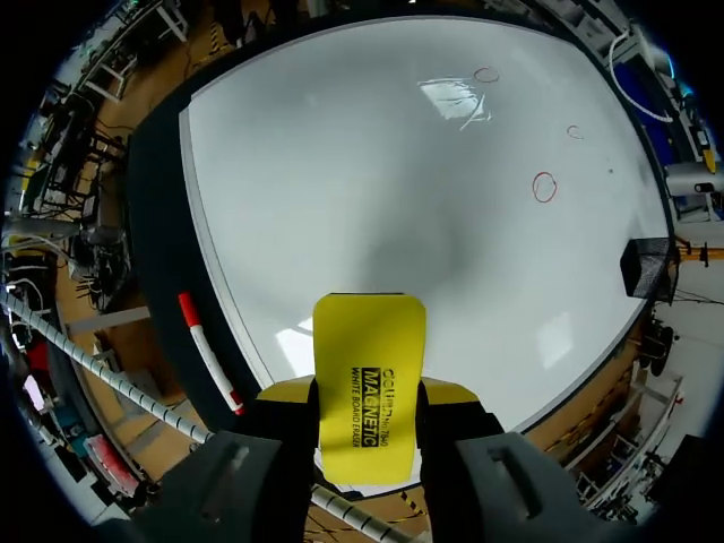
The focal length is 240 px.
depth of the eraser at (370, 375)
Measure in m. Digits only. 0.090
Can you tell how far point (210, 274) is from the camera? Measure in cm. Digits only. 19.9
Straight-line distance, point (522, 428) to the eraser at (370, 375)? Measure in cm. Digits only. 27.6
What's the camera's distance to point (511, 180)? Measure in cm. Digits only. 19.7
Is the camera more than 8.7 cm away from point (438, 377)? Yes.
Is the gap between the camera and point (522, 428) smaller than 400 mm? Yes.
